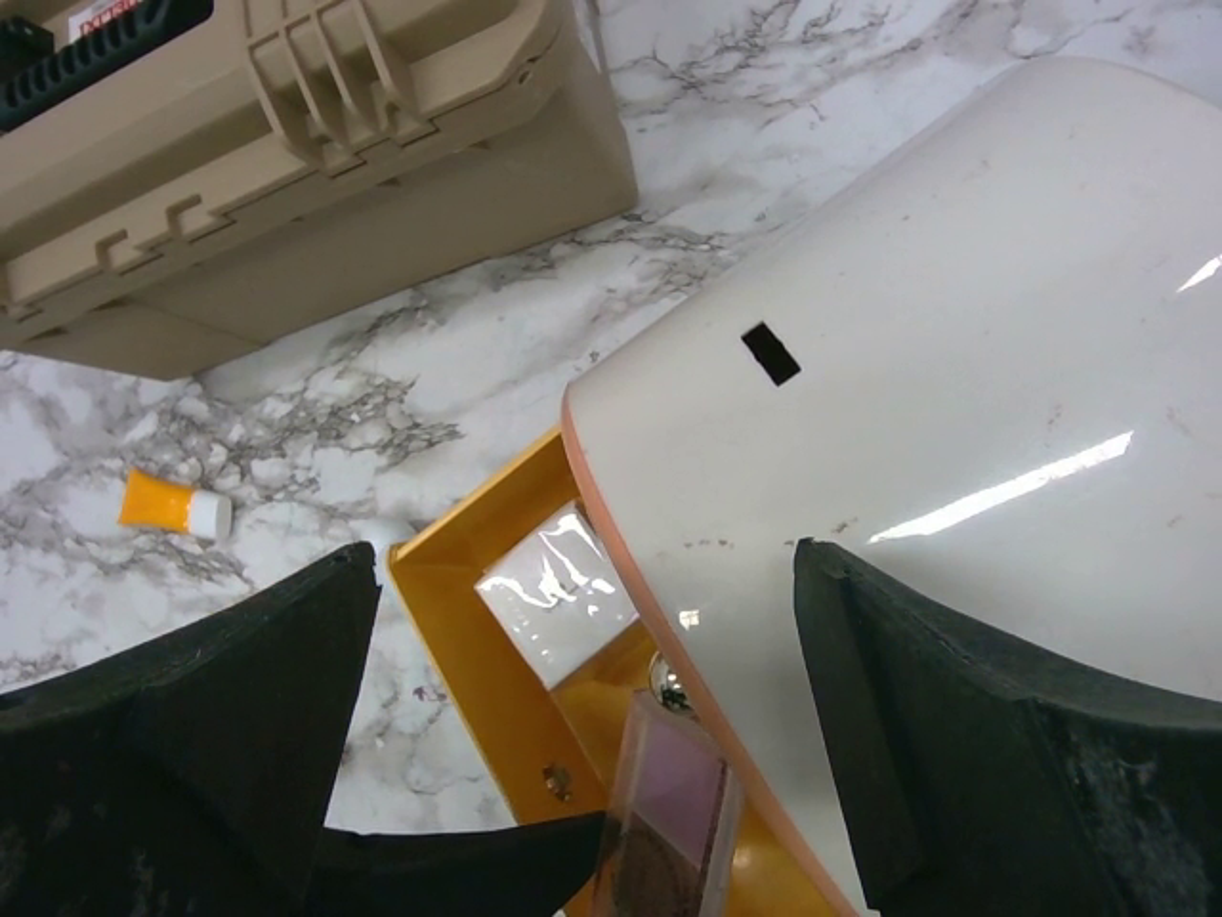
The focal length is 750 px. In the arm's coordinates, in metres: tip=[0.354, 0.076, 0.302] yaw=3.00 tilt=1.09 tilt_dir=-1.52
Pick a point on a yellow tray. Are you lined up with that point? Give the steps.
Yellow tray: pixel (548, 744)
Where the gripper would land if lowered straight down: (643, 569)
Gap right in the picture ≈ -0.086 m
Gap up in the picture ≈ -0.065 m
Picture right, in the arm's axes = (cos(yaw), sin(yaw)) = (cos(3.00), sin(3.00)) = (-0.990, 0.141)
Picture up, in the arm's axes = (-sin(yaw), cos(yaw)) = (-0.141, -0.990)
Move = gap right · picture right + gap up · picture up = -0.086 · (-0.990, 0.141) + (-0.065) · (-0.141, -0.990) = (0.094, 0.052) m
Target = tip + move = (0.354, 0.076) + (0.094, 0.052) = (0.448, 0.128) m
Length of the move = √(0.094² + 0.052²) = 0.107 m
Lined up (within 0.02 m)? 0.107 ≥ 0.02, so no
